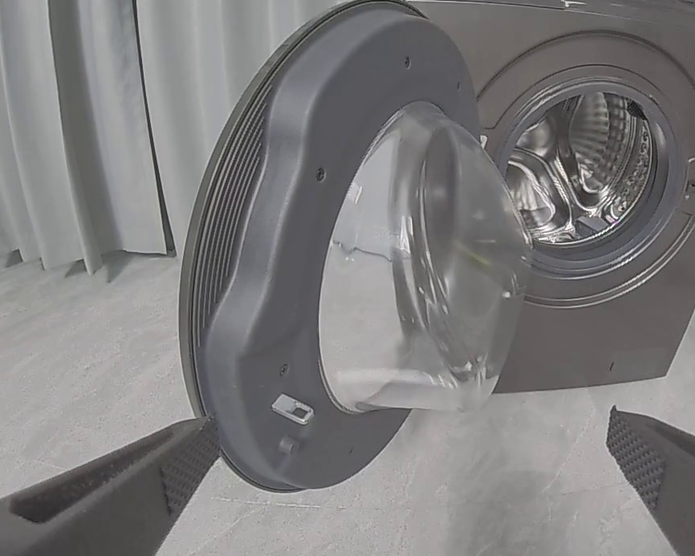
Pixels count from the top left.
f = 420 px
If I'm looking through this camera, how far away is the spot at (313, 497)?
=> About 66.7 cm
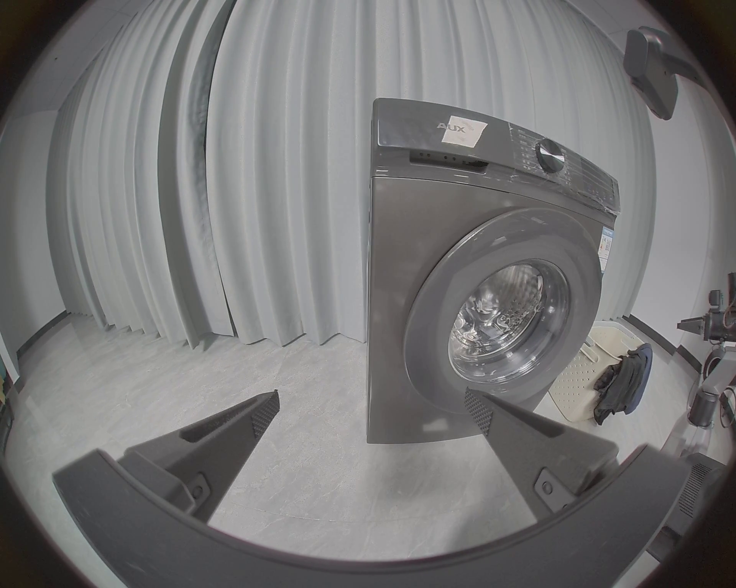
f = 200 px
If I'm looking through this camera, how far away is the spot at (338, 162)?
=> About 69.7 cm
